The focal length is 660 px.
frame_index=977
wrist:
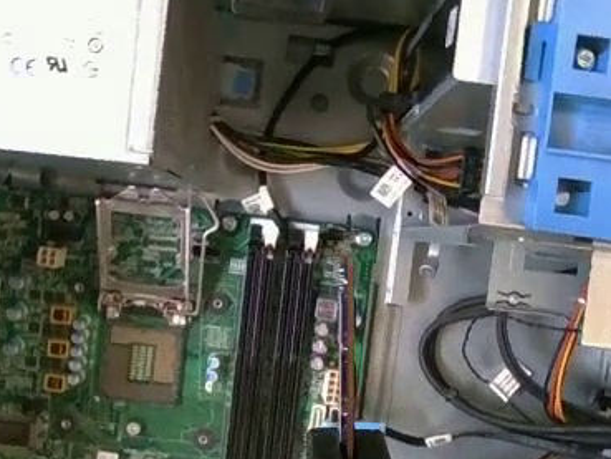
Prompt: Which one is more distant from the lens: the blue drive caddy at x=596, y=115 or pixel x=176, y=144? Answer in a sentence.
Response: Pixel x=176, y=144 is deeper.

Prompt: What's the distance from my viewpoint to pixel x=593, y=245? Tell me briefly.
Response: Looks like 8.3 inches.

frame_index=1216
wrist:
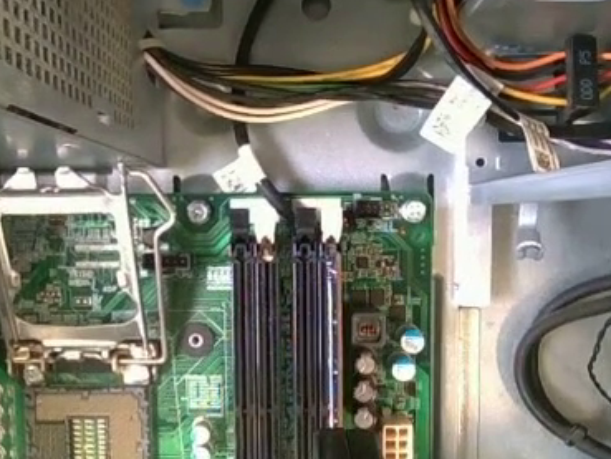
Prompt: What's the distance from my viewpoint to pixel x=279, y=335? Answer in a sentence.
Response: I'd estimate 8.5 inches.

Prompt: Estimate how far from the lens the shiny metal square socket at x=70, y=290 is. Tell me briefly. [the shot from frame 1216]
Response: 8.7 inches or so.

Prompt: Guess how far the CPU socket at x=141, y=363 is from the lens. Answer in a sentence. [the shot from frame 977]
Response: I'd estimate 13.8 inches.

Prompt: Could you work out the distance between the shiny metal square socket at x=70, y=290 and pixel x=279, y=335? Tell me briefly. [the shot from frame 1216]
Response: roughly 2.9 inches

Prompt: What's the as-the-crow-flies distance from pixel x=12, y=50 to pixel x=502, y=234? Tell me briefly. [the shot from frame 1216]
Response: Just about 7.0 inches.

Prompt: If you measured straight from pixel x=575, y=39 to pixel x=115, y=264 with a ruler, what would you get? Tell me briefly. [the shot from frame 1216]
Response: 6.3 inches or so.

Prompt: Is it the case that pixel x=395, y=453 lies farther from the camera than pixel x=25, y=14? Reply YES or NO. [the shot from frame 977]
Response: YES.

